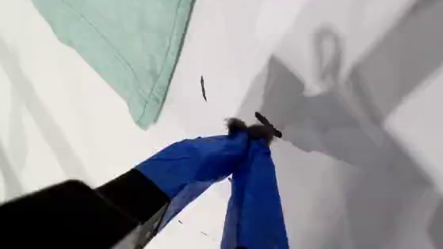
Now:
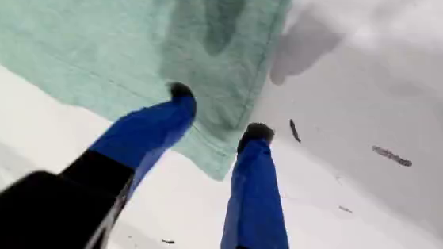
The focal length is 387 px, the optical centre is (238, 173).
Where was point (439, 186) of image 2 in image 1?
[287, 166]
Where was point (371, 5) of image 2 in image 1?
out of view
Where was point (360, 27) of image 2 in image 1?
out of view
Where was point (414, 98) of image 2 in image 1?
[270, 57]
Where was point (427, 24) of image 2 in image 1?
out of view
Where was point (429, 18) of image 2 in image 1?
out of view
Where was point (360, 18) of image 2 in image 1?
out of view
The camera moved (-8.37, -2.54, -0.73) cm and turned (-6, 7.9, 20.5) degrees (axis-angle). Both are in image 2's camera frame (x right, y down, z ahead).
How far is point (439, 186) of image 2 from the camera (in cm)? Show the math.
Same point in image 1: (287, 166)
Lens distortion: small
Without the rotation = (287, 166) rotated by (6, -7.9, -20.5) degrees = (222, 119)
Shift in x = 222 − 439 = -217 px
Pixels from centre = 222 − 238 = -16 px
Depth = (focal length × move right − pixels from centre × move ahead) / shift = (387 × (-8.37) − (-16) × (-0.73)) / (-217) = (-3239.19 − 11.68) / (-217) = -3250.87 / (-217) = 15.0 cm
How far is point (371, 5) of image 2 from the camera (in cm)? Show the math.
Same point in image 1: out of view, so can't triangulate
Estimated depth ≈ 12.3 cm
